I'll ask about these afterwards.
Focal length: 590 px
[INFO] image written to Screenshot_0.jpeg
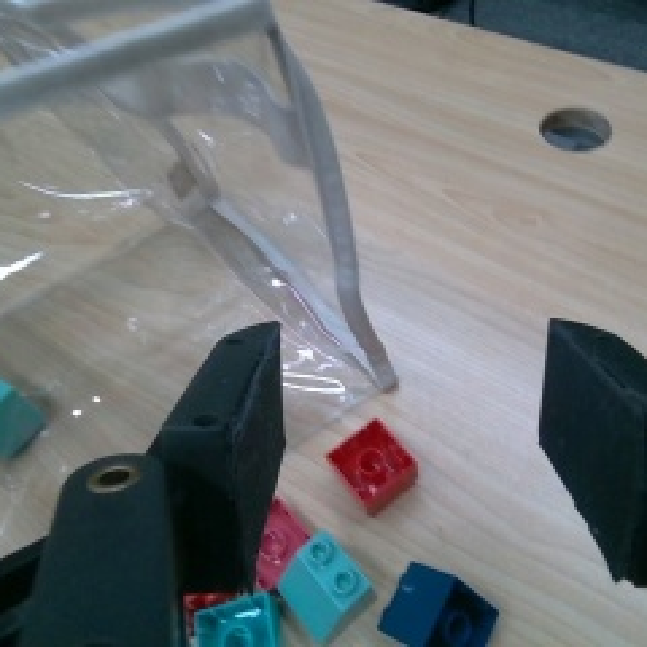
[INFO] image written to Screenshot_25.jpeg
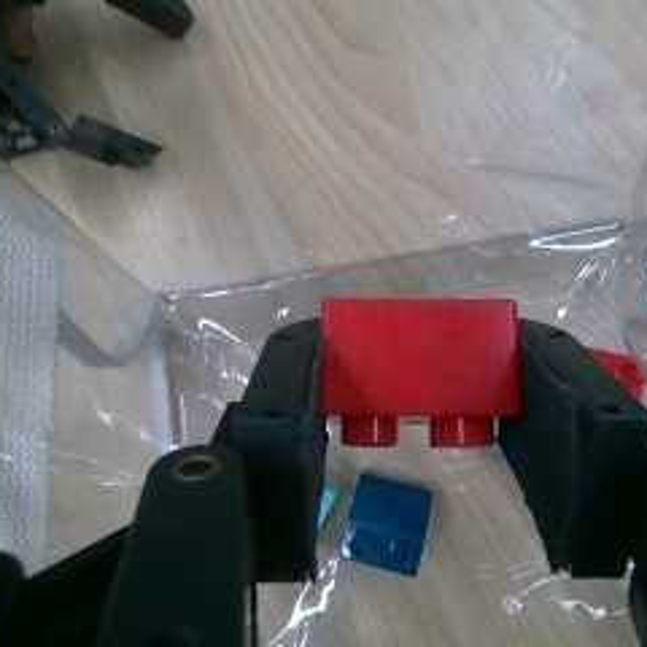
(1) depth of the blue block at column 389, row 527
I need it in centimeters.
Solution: 23.6 cm.
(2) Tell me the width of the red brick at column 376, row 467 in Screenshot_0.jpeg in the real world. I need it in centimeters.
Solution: 3.2 cm.
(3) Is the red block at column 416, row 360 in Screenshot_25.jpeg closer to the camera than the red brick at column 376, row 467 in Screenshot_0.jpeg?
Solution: Yes.
